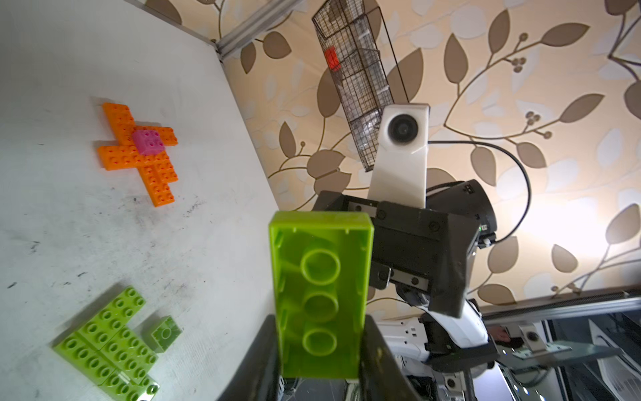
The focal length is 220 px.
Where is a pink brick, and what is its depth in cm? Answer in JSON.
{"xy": [148, 142], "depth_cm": 35.3}
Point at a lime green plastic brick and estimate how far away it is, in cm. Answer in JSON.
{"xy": [328, 357], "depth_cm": 8.2}
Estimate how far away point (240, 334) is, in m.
0.450
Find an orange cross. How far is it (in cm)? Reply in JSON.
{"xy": [119, 157], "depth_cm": 32.9}
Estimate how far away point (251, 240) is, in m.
0.560
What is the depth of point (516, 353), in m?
0.640
